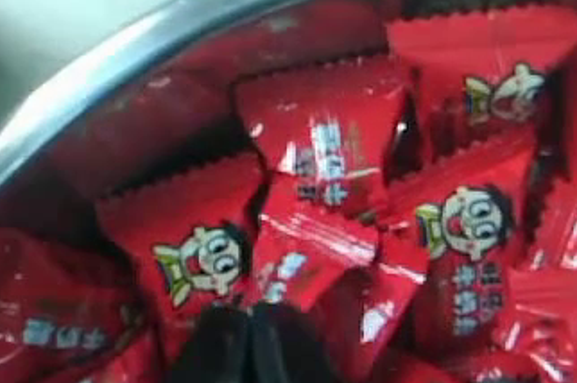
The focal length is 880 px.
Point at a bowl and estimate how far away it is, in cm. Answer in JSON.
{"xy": [140, 108], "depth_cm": 13.9}
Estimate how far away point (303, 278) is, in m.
0.138
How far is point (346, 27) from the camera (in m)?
0.140
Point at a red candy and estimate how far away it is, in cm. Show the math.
Pixel: (323, 120)
Edges: (316, 66), (342, 212)
Size in pixels = sqrt((342 - 316)**2 + (212 - 66)**2) = 148 px
True size ~ 2.5 cm
Distance from the camera = focal length * true size / size in pixels = 880 * 2.5 / 148 = 14.9 cm
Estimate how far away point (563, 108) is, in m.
0.144
